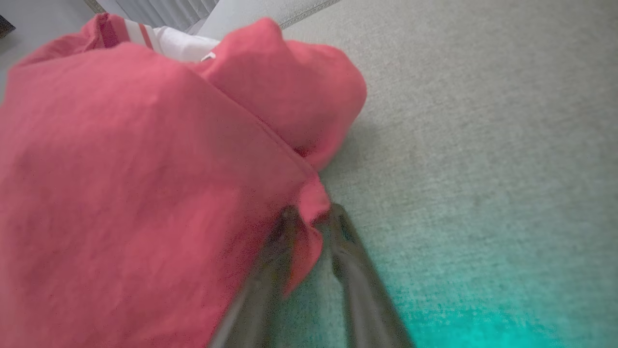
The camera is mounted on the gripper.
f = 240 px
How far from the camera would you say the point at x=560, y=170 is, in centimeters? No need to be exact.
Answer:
Roughly 8 centimeters
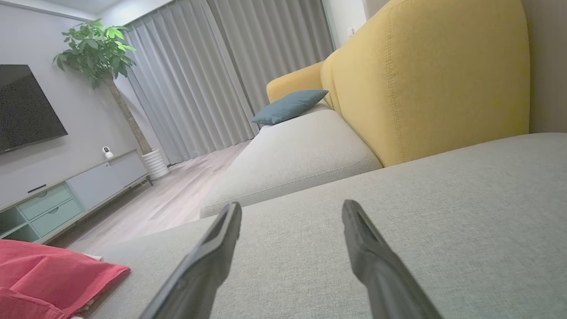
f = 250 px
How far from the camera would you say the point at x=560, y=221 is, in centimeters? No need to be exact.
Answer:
Roughly 22 centimeters
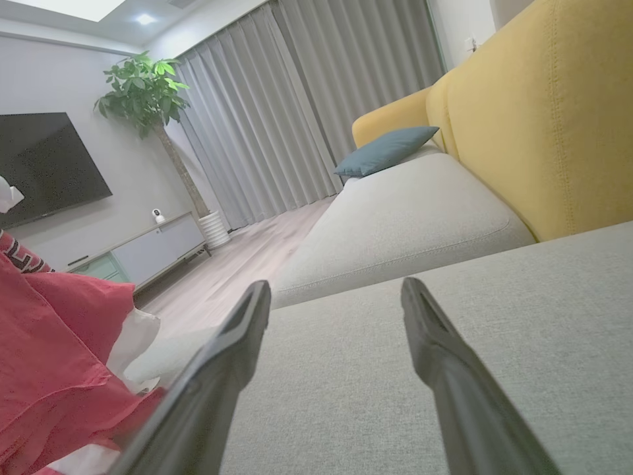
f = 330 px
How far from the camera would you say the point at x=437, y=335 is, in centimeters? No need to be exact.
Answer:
Roughly 8 centimeters
